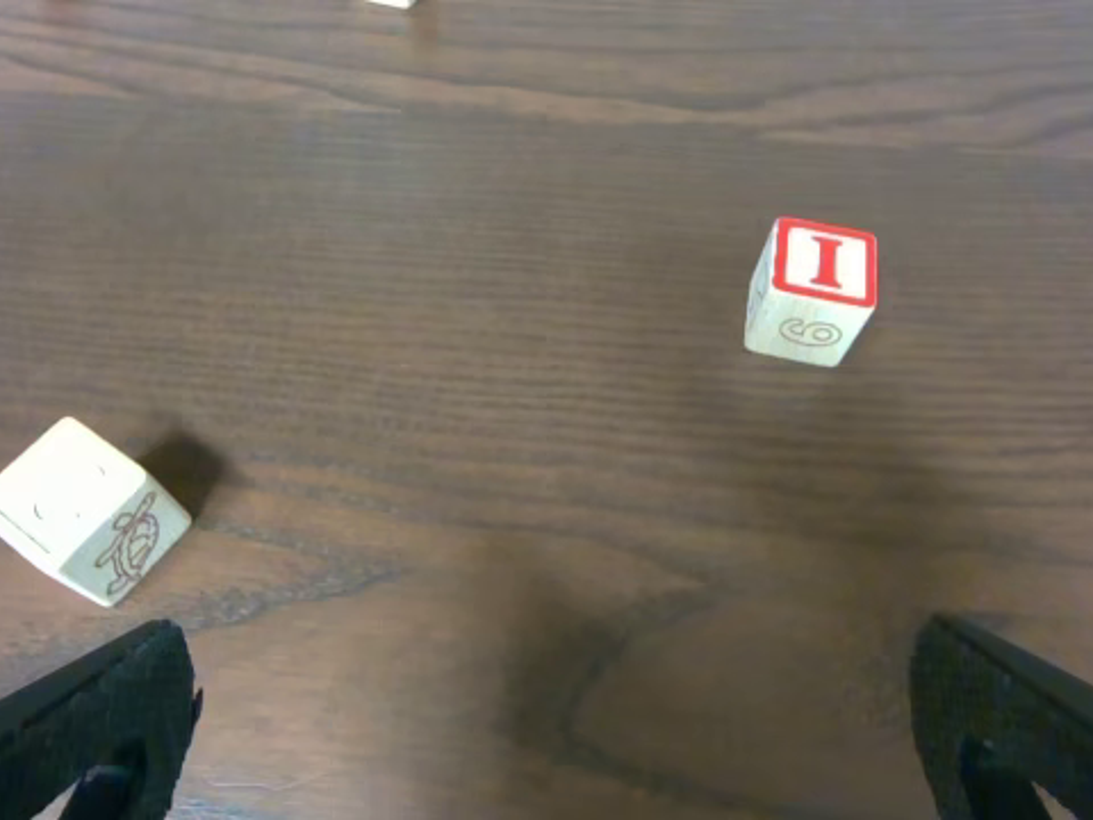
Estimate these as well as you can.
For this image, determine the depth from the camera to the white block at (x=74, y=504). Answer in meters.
Roughly 0.169 meters

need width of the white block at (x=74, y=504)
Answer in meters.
Roughly 0.040 meters

